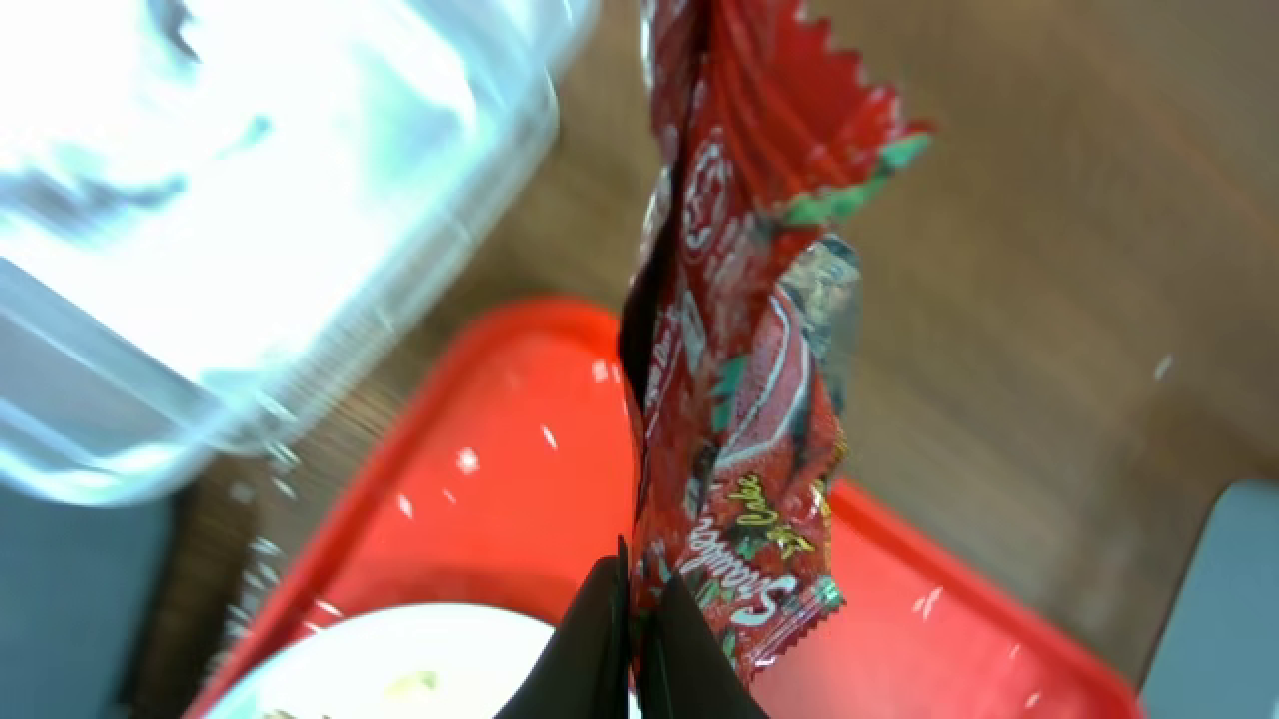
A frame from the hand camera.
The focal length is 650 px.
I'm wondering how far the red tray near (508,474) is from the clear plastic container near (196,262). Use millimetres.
136
